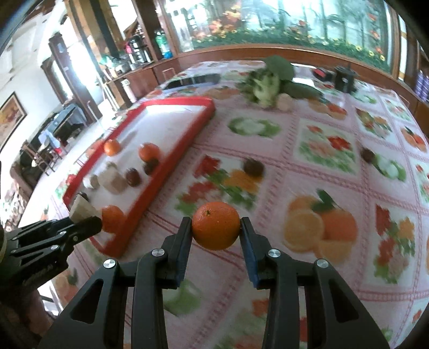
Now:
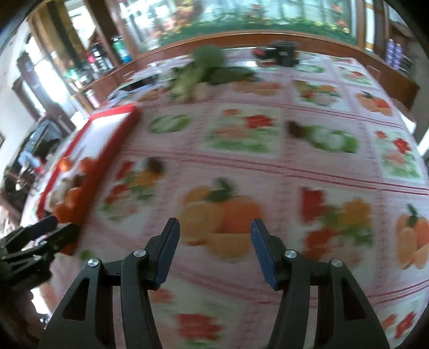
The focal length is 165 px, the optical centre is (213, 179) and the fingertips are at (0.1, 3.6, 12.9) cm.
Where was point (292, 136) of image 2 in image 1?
[364, 161]
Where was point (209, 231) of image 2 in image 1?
[318, 238]
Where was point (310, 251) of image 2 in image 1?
[381, 257]
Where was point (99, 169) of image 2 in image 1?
[173, 160]
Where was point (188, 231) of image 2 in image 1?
[298, 238]
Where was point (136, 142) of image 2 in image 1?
[217, 139]
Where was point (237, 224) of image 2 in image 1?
[339, 232]
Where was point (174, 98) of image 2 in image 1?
[251, 102]
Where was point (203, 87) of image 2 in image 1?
[285, 98]
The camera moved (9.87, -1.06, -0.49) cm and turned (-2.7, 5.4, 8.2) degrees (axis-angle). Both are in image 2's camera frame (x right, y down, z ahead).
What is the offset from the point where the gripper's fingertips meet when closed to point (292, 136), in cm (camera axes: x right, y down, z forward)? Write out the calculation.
In image 1: (364, 161)
Lens distortion: too large to triangulate
Estimated depth ≈ 18.2 cm
Right of the camera ≈ 9.8 cm
Down from the camera ≈ -5.3 cm
Offset = (right, down, depth) - fingertips = (9.8, -5.3, 18.2) - (0.1, 3.6, 12.9) = (9.7, -8.9, 5.3) cm
Between the fingers? no
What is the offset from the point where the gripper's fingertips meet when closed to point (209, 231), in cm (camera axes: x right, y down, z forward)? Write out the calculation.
In image 1: (318, 238)
Lens distortion: too large to triangulate
Estimated depth ≈ 14.7 cm
Right of the camera ≈ -0.4 cm
Down from the camera ≈ 4.8 cm
Offset = (right, down, depth) - fingertips = (-0.4, 4.8, 14.7) - (0.1, 3.6, 12.9) = (-0.5, 1.2, 1.8) cm
Between the fingers? maybe
